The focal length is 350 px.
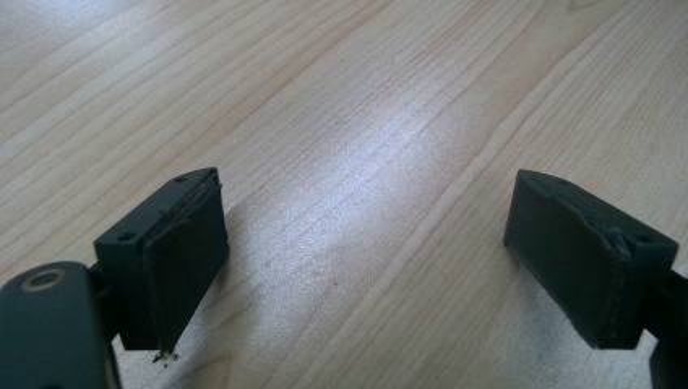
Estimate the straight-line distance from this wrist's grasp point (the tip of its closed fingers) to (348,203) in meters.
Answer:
0.010

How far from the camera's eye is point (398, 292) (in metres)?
0.096

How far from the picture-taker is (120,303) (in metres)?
0.063

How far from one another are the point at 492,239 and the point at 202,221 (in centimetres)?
8.0

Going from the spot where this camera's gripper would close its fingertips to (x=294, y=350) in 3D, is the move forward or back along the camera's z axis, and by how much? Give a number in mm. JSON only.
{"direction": "back", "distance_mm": 22}

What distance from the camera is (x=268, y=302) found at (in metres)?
0.095

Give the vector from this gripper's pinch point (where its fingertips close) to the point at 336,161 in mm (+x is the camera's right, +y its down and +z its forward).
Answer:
(-12, -13, 2)

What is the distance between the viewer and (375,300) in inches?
3.75

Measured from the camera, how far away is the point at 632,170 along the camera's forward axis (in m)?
0.114

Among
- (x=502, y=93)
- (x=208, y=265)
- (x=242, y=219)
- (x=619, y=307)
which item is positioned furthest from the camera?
(x=502, y=93)

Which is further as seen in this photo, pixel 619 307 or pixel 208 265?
pixel 208 265

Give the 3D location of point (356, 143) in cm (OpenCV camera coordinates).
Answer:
(0.4, -1.7, 11.6)

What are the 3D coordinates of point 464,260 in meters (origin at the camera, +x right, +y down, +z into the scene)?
(0.034, 0.019, 0.100)

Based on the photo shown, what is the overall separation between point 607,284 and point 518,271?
0.125 ft

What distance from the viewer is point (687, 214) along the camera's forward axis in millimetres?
107

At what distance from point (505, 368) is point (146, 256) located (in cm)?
8.7

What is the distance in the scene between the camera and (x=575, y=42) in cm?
13.8

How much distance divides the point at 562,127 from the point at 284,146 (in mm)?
95

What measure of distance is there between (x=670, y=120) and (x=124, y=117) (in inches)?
7.44

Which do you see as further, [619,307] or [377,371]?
[377,371]

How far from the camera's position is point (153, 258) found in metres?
0.063

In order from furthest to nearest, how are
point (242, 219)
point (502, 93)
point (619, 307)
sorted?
point (502, 93)
point (242, 219)
point (619, 307)

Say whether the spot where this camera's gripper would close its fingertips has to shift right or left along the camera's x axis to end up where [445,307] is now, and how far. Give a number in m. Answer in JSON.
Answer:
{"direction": "right", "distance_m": 0.017}

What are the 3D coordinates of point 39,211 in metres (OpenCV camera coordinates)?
(-0.091, 0.005, 0.104)

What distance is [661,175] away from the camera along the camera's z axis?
11.3cm

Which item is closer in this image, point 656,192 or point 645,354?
point 645,354

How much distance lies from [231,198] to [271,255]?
22mm
